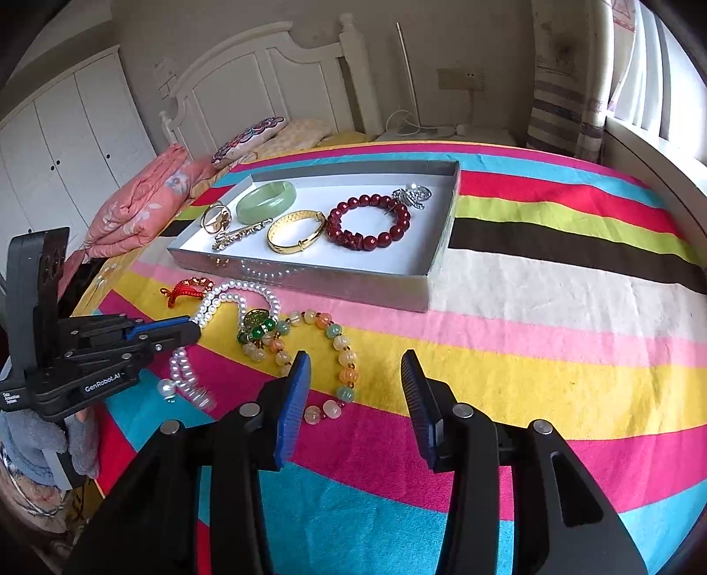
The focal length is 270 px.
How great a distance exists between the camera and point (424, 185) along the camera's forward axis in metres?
0.26

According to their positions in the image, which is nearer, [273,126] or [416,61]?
[416,61]

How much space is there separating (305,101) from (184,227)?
975 mm

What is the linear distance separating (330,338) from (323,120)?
1.20 m

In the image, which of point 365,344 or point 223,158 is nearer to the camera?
point 365,344

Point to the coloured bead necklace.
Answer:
[340, 350]

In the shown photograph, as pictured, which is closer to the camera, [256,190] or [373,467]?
[373,467]

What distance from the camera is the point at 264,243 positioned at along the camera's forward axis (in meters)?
0.26

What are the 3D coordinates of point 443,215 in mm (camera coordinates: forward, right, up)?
(222, 77, 67)

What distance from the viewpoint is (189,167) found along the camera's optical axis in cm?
105.0

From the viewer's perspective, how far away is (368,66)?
798 mm

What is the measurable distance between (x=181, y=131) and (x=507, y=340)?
209.3cm

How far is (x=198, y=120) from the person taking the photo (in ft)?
4.06

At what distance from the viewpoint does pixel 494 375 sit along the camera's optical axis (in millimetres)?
126

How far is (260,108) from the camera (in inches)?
42.53

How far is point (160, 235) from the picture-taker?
395 millimetres

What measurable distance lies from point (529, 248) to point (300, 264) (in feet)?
0.56

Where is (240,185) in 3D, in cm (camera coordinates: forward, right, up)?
(33.9, -16.3, 15.0)
